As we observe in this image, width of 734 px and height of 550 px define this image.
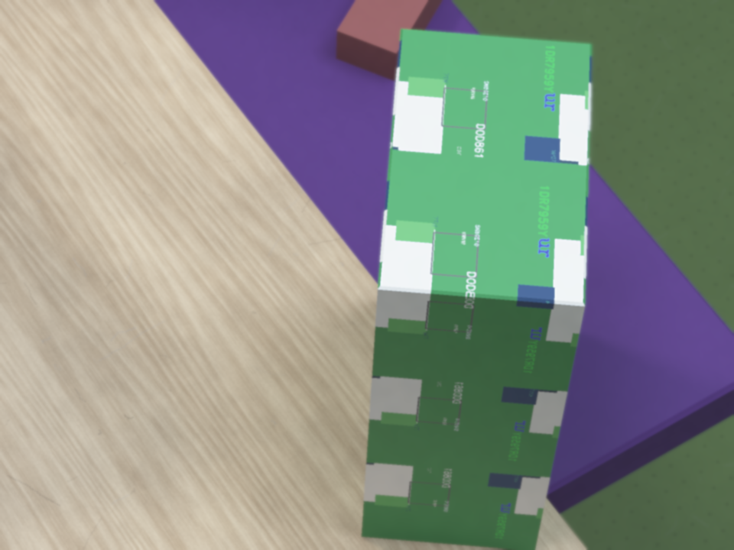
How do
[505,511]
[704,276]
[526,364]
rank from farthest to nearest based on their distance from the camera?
[704,276]
[505,511]
[526,364]

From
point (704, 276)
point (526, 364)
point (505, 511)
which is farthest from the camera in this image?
point (704, 276)

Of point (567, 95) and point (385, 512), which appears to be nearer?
point (567, 95)

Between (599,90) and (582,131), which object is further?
(599,90)

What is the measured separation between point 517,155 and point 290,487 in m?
0.18

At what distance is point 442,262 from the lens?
0.69 metres

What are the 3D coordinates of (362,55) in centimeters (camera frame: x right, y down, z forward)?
(-0.2, -8.9, 93.0)

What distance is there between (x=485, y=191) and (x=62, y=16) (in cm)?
30.1

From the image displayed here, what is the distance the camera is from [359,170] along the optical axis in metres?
0.91

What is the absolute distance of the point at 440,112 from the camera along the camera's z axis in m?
0.72

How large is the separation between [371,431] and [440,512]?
57mm

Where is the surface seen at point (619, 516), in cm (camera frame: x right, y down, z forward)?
(19.1, 18.3, 174.2)

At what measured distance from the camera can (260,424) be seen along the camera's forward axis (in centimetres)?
84.0

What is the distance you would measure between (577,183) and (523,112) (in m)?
0.03

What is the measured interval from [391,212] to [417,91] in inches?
1.88

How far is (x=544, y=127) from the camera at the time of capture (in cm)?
71.8

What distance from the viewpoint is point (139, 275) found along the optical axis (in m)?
0.88

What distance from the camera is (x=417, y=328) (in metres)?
0.70

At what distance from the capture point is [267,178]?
90.2 cm

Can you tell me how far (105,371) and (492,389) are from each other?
185 millimetres

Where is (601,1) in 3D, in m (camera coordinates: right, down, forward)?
(0.206, -0.241, 2.027)

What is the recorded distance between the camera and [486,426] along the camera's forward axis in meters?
0.74

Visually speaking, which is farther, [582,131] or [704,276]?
[704,276]
